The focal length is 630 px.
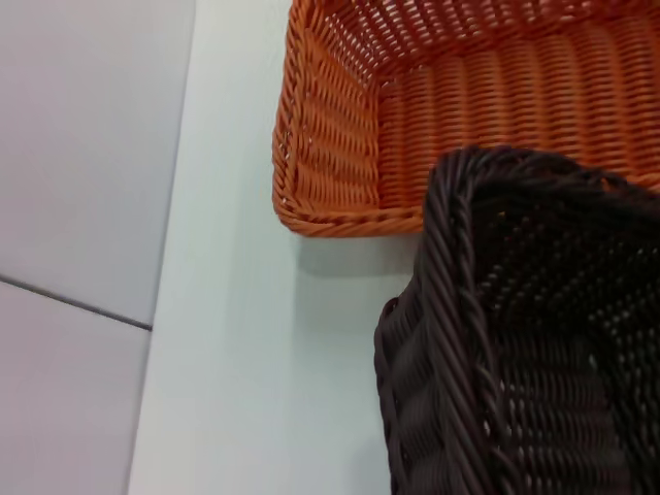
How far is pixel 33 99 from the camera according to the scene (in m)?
0.444

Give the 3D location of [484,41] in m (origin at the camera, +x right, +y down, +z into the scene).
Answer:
(0.109, -0.141, 0.427)

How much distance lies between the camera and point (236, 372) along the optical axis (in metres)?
0.459

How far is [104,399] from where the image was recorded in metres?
0.473

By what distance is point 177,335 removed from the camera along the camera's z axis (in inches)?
19.59

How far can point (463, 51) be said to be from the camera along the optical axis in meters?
0.435

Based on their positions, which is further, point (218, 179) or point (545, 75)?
point (218, 179)

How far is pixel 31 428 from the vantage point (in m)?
0.420

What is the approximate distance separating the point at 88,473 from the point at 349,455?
0.195 meters

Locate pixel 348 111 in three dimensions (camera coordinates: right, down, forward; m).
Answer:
(0.017, -0.094, 0.429)

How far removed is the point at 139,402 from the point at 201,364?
6.7 centimetres

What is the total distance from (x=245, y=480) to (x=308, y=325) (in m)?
0.111

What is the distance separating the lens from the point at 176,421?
1.549ft

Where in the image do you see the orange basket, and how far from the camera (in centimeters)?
[340, 144], 41.2 centimeters

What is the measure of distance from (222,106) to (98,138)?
4.50 inches

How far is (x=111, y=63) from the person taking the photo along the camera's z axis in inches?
20.17

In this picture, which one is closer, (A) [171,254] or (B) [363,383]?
(B) [363,383]
